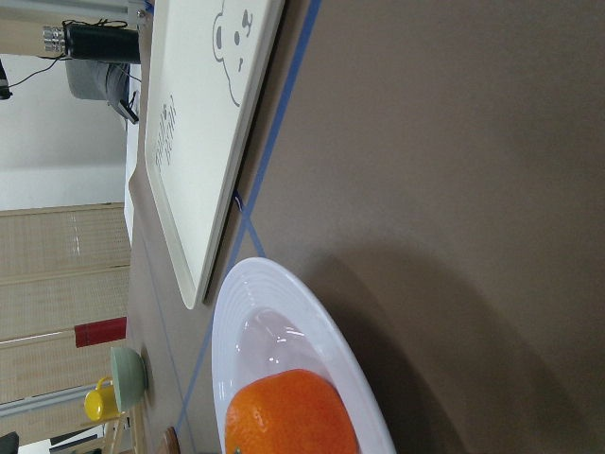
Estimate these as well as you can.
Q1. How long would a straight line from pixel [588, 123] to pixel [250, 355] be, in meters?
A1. Just about 0.239 meters.

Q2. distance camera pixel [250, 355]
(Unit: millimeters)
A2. Its depth is about 294 millimeters.

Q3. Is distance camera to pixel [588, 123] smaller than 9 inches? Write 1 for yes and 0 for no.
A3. 1

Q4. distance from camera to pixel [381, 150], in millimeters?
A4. Close to 192 millimeters.

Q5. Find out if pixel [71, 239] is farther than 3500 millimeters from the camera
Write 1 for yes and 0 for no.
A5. 0

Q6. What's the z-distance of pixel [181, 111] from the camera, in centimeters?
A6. Close to 45.6 centimeters.

